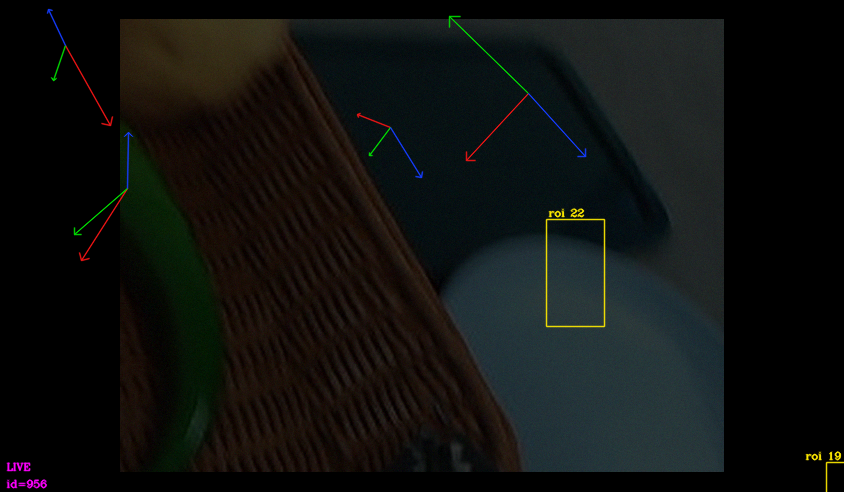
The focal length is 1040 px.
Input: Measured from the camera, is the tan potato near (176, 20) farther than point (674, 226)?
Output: No
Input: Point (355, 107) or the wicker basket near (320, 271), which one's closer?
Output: The wicker basket near (320, 271)
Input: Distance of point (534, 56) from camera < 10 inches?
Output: No
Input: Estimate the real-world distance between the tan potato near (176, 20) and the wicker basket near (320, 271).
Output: Around 4.3 inches
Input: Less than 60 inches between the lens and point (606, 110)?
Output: Yes
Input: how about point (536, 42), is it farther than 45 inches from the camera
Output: No
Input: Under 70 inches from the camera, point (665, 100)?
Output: Yes
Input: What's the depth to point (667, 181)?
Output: Around 25.0 inches
